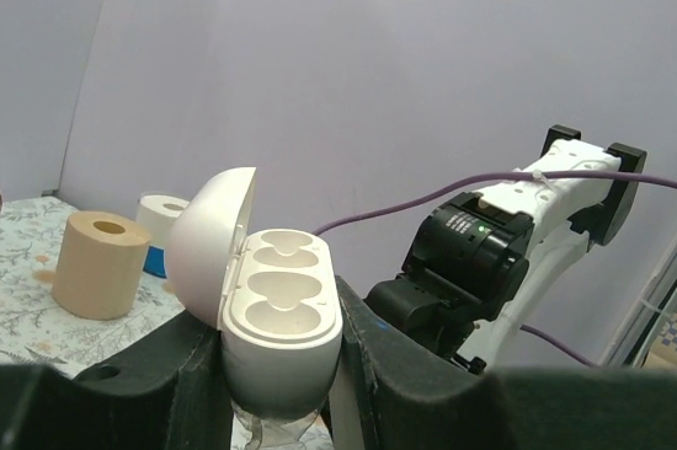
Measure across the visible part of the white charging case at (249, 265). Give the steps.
Physical size ≈ 5.4 cm
Edges: (205, 186), (323, 400)
Apparent size = sqrt((323 - 205)^2 + (400 - 186)^2) = 244 px
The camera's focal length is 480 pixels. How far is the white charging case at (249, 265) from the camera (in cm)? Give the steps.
Depth = focal length * physical size / apparent size = 480 * 5.4 / 244 = 10.6 cm
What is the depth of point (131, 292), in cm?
62.9
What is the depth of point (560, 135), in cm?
50.9
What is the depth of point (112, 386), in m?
0.060
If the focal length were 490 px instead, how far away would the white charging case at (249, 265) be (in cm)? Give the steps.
Depth = focal length * physical size / apparent size = 490 * 5.4 / 244 = 10.8 cm
